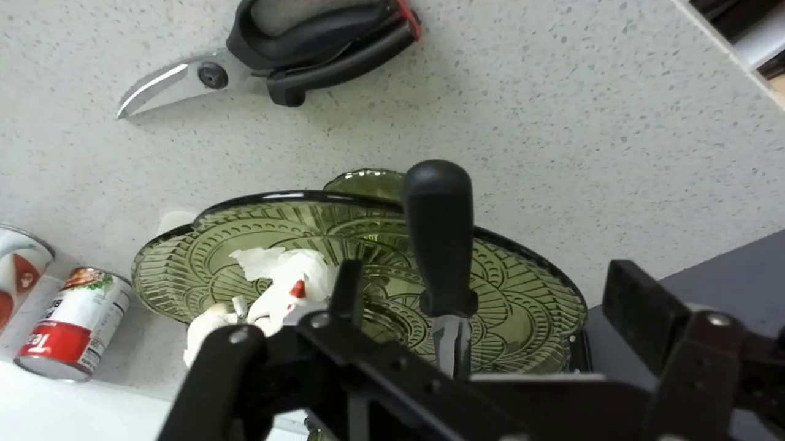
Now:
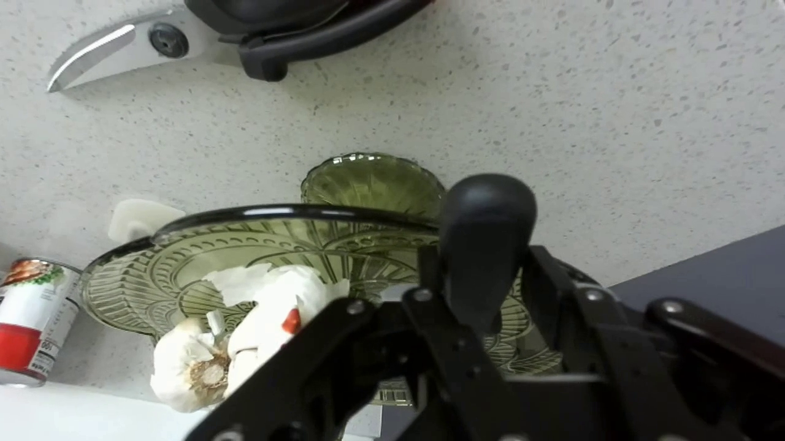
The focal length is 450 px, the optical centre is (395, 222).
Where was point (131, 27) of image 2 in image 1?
[185, 65]
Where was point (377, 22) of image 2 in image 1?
[373, 57]
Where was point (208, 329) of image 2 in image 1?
[233, 311]
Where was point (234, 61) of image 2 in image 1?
[263, 91]
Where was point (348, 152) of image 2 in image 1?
[358, 168]
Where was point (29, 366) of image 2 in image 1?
[79, 360]
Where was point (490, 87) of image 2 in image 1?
[474, 110]
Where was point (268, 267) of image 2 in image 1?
[282, 250]
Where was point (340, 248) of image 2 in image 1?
[339, 233]
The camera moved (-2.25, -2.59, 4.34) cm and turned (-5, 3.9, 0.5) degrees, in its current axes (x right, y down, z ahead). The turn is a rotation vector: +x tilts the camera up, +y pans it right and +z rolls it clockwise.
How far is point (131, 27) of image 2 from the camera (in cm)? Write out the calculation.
Same point in image 1: (185, 65)
Lens distortion: small
Corrected for the turn = (185, 65) rotated by (5, -3.9, -0.5) degrees = (136, 15)
Disparity in y = 15 - 27 = -12 px
Pixels from centre = 15 - 222 = -207 px
Depth = (focal length * move down - pixels from centre * move ahead) / disparity = (450 * (-2.59) - (-207) * 4.34) / (-12) = (-1165.5 - (-898.38)) / (-12) = -267.12 / (-12) = 22.3 cm
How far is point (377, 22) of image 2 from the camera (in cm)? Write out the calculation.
Same point in image 1: (373, 57)
Lens distortion: small
Corrected for the turn = (373, 57) rotated by (5, -3.9, -0.5) degrees = (339, 10)
Disparity in x = 339 - 377 = -38 px
Pixels from centre = 339 - 395 = -56 px
Depth = (focal length * move right - pixels from centre * move ahead) / disparity = (450 * (-2.25) - (-56) * 4.34) / (-38) = (-1012.5 - (-243.04)) / (-38) = -769.46 / (-38) = 20.2 cm
